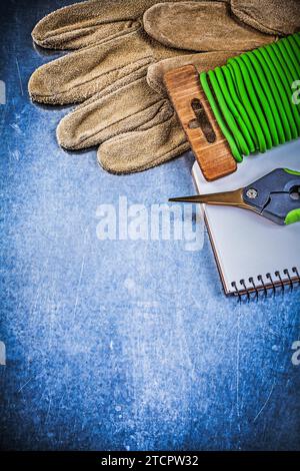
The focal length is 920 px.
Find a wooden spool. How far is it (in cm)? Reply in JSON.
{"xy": [199, 123], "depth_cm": 58.3}
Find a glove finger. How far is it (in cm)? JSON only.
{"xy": [91, 71], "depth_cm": 59.9}
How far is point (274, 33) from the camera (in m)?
0.60
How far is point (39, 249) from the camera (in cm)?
57.7
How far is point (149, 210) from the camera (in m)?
0.58
